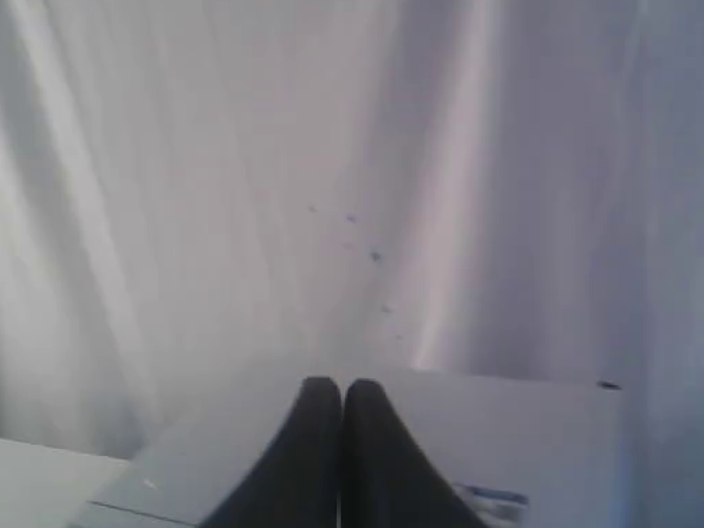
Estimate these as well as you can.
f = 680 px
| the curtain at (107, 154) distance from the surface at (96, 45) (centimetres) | 14.4 |
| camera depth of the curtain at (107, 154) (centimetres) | 92.3 |
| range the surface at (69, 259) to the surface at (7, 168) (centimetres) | 16.0 |
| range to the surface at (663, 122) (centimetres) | 65.3 |
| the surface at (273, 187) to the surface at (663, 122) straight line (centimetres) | 43.9 |
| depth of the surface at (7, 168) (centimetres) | 100.4 |
